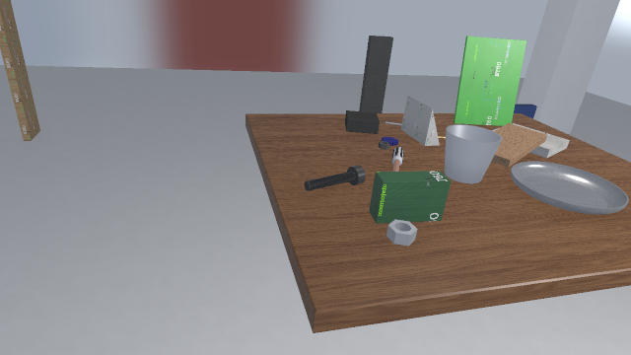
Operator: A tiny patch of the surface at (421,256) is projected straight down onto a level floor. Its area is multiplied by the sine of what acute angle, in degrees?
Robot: approximately 90°
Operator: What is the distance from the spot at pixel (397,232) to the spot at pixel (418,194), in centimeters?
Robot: approximately 6.8 centimetres
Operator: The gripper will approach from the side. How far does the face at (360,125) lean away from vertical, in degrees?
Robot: approximately 1°
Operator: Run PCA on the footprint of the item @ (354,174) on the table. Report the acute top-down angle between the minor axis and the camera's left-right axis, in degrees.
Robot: approximately 55°
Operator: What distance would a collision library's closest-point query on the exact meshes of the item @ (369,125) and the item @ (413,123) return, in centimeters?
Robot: approximately 5.8 centimetres
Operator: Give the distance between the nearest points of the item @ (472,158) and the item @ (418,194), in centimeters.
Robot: approximately 11.5 centimetres
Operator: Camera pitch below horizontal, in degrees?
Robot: approximately 26°
